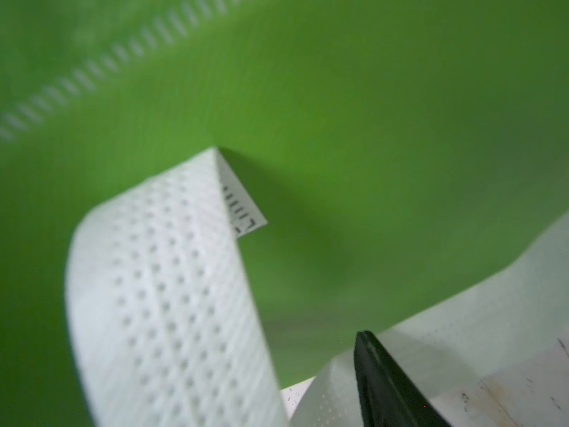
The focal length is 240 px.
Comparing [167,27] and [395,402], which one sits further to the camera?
[395,402]

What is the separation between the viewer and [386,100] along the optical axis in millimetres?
48

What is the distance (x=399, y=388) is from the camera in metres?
0.065

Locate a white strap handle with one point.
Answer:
[166,296]

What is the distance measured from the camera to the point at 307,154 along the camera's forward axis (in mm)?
52

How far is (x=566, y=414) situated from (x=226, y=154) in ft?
0.826

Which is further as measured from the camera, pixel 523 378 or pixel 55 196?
pixel 523 378

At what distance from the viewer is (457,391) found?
0.552ft

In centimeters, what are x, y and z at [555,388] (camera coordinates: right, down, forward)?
(17.8, 10.7, 15.6)

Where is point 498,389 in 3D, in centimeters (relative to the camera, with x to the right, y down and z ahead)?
(14.7, 11.2, 16.3)

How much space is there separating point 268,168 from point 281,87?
1.5 cm

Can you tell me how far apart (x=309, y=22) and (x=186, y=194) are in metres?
0.037

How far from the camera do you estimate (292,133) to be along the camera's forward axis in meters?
0.049

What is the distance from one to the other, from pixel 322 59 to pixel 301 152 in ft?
0.054

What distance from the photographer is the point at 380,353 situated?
0.258 feet

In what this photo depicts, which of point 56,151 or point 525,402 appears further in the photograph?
point 525,402

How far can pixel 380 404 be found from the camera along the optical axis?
0.241 feet

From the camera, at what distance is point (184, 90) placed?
0.137 ft
